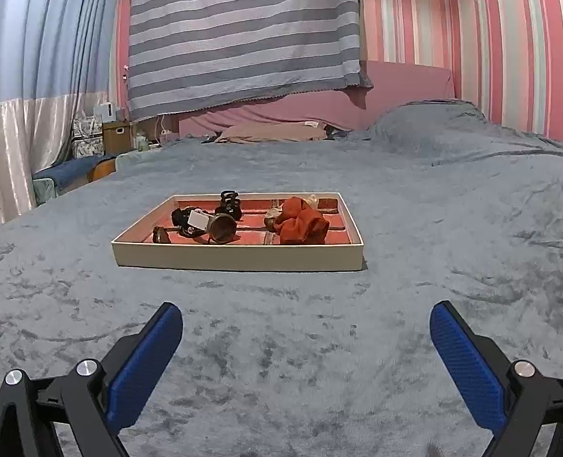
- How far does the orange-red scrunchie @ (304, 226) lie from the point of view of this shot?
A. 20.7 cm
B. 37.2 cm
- B
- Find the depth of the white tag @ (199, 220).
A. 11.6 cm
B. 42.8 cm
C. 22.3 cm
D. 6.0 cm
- B
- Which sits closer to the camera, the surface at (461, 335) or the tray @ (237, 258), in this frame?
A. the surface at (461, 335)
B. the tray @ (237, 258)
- A
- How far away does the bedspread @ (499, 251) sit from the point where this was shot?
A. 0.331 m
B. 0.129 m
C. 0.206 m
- A
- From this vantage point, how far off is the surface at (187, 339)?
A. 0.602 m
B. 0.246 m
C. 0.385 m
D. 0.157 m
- B
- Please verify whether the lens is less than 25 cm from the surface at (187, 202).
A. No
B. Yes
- A
